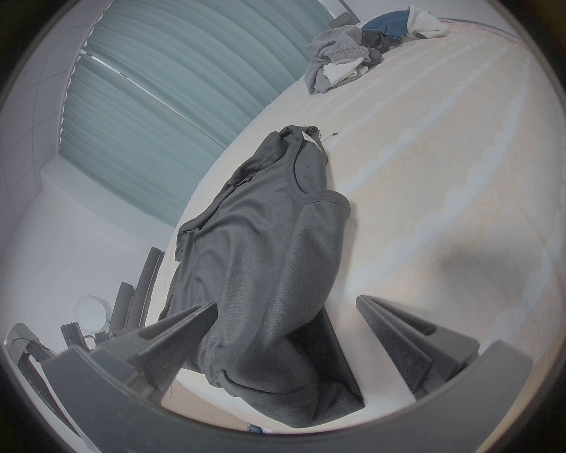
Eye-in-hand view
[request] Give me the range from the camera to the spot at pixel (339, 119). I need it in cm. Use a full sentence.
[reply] The spot at pixel (339, 119) is at a depth of 19.5 centimetres.
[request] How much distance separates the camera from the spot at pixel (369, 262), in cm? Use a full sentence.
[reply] In this image, the depth of the spot at pixel (369, 262) is roughly 9.1 centimetres.
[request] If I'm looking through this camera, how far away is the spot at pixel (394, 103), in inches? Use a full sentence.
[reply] The range from the camera to the spot at pixel (394, 103) is 5.2 inches.
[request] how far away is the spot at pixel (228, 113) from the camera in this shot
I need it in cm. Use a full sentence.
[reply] The spot at pixel (228, 113) has a depth from the camera of 121.8 centimetres.
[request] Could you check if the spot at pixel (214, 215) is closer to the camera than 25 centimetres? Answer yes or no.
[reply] no
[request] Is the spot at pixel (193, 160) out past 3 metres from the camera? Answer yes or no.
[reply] no
